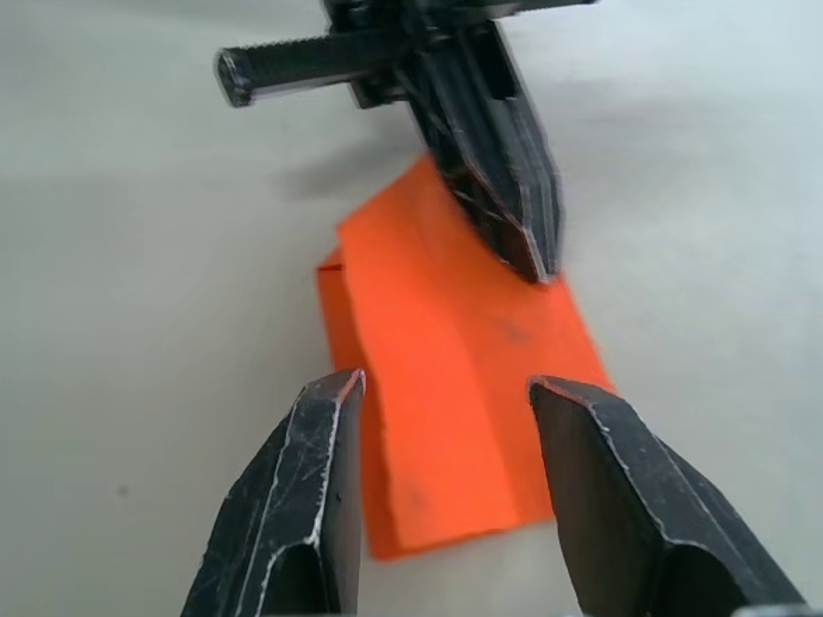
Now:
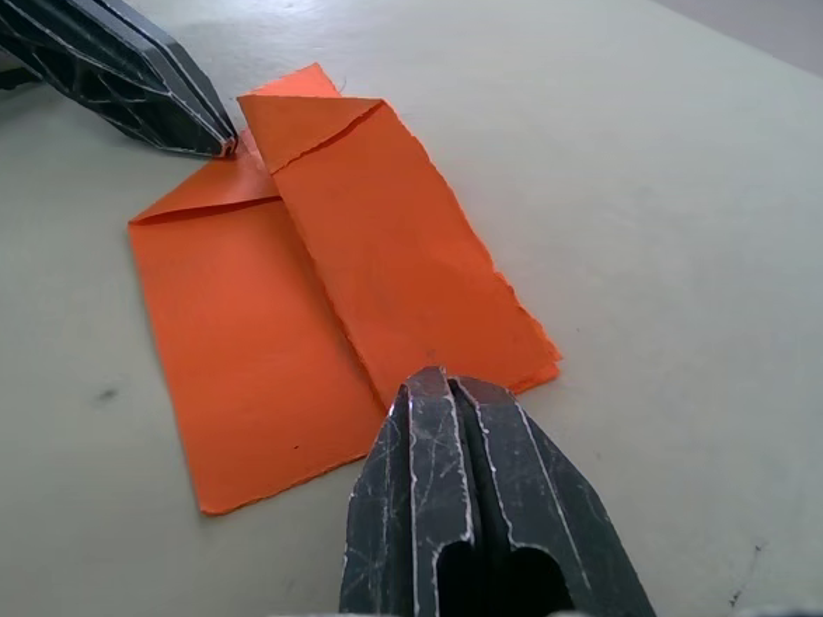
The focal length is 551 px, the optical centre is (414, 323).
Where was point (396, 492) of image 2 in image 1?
on the gripper
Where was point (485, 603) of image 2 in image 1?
on the gripper
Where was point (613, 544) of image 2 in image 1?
on the gripper
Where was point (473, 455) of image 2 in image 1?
on the gripper
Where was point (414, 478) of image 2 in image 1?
on the gripper
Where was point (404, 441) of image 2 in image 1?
on the gripper
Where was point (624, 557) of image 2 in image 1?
on the gripper
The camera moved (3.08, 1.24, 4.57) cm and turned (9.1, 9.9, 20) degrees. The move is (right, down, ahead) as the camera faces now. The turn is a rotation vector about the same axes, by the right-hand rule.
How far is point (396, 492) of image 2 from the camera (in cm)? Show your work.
Same point in image 1: it moves with the camera, so can't triangulate
Depth ≈ 6.5 cm
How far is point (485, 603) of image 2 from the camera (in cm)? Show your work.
Same point in image 1: it moves with the camera, so can't triangulate
Depth ≈ 5.9 cm
